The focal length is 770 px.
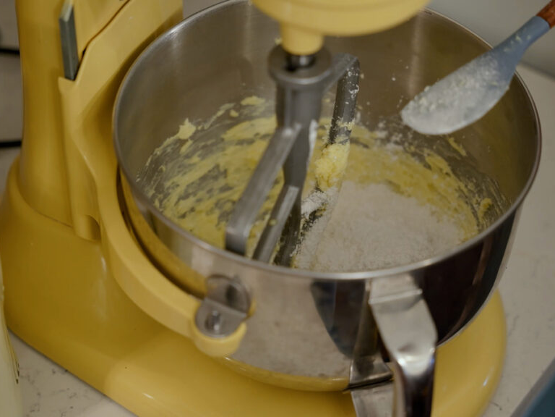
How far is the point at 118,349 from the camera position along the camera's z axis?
0.52m

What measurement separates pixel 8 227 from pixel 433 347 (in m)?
0.33

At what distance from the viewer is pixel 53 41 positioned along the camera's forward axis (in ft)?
1.49

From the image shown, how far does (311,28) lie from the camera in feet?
1.07

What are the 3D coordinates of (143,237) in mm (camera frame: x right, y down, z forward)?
(-76, 16, 435)

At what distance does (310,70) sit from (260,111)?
239mm

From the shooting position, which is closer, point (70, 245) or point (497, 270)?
point (497, 270)

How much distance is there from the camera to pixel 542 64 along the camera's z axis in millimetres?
774

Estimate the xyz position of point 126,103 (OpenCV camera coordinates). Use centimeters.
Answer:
(-9, -6, 45)

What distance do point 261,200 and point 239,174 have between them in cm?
26

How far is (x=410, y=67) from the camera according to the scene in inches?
21.7

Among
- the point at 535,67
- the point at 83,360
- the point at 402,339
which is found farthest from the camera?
the point at 535,67

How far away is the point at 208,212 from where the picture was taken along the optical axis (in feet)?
2.06

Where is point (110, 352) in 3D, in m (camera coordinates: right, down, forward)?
(-0.11, 0.10, 0.52)

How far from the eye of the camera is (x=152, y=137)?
52cm

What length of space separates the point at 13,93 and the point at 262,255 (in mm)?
433

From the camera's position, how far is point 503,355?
543 millimetres

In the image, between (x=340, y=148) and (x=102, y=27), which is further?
(x=340, y=148)

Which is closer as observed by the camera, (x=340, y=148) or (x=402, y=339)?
(x=402, y=339)

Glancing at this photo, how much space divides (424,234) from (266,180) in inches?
9.4

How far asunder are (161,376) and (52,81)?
20 centimetres

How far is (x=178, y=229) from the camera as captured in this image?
38 cm

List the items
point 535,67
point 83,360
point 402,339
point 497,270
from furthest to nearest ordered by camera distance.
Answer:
1. point 535,67
2. point 83,360
3. point 497,270
4. point 402,339
